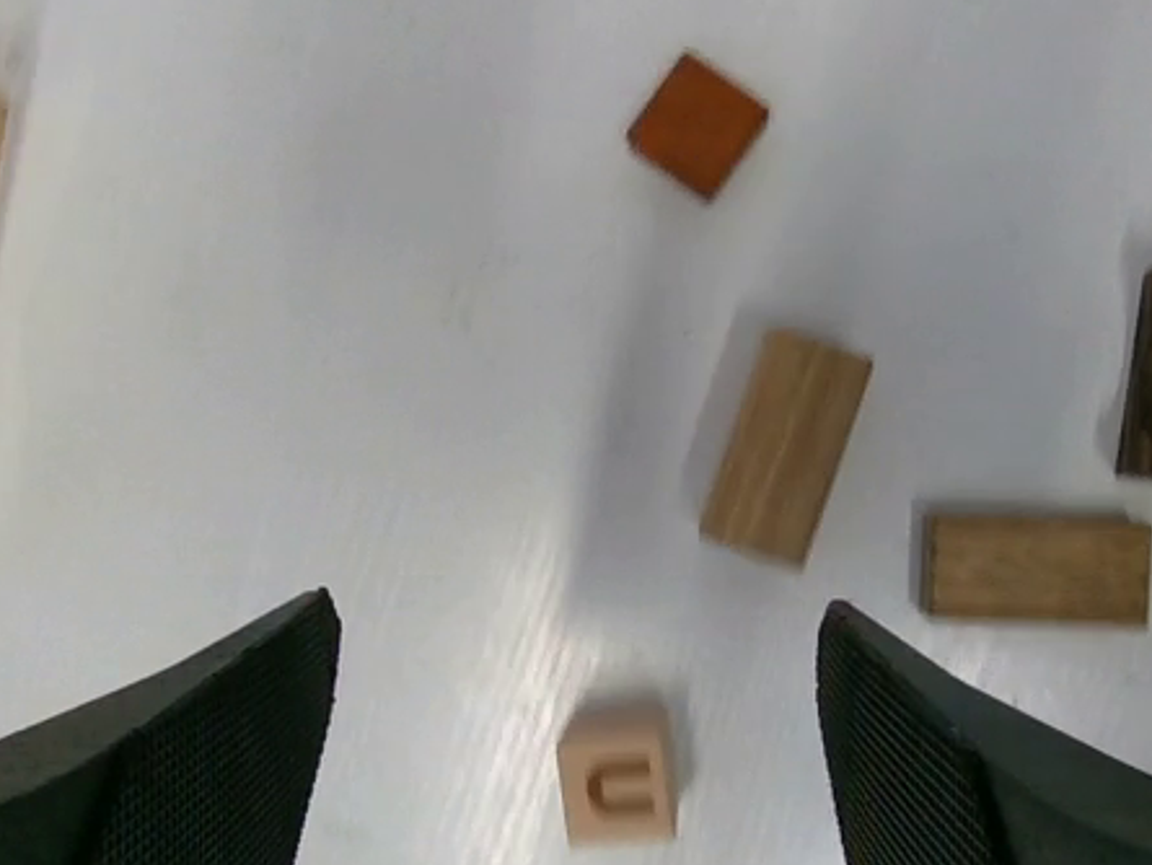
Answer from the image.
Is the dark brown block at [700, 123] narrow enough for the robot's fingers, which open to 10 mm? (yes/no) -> no
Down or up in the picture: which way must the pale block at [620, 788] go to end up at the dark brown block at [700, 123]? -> up
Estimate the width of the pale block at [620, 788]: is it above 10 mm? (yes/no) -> yes
